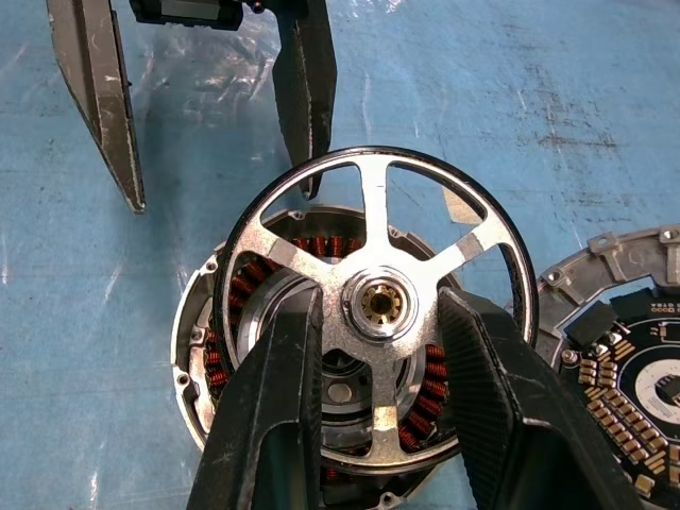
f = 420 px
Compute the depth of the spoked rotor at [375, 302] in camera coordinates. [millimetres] Roughly 96 mm.
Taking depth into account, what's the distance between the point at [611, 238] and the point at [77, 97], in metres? About 0.154 m, straight-line.
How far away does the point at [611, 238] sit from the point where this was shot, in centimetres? Approximately 12.7 cm.
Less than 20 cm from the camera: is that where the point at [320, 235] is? yes
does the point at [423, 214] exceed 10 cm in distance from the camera yes
